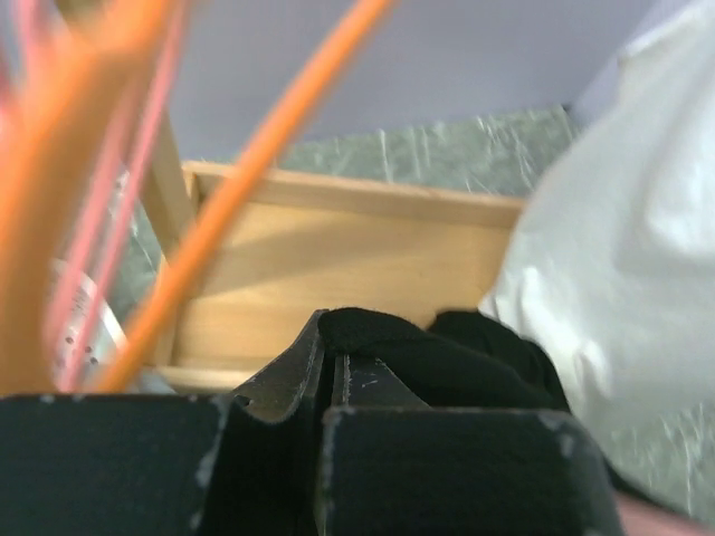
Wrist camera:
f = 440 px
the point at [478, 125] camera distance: 0.65 meters
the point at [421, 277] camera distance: 0.52 meters
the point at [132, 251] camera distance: 0.47 meters
